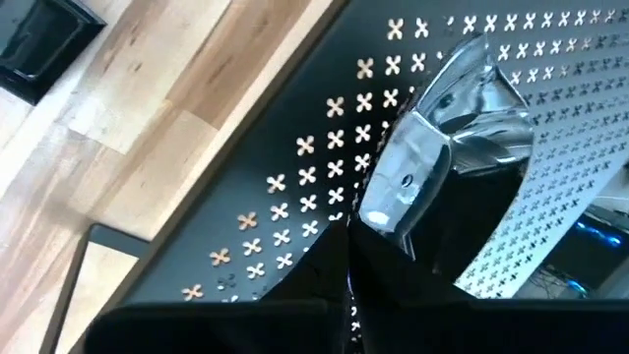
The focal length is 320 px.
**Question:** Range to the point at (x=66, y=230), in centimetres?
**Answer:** ~22.6 centimetres.

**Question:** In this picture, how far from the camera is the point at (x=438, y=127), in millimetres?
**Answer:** ~109 millimetres.

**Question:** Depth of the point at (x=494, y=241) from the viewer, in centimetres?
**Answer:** ~18.5 centimetres.

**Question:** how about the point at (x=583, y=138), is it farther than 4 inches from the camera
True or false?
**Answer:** True.

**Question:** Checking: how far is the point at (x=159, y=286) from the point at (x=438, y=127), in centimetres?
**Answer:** ~10.7 centimetres.

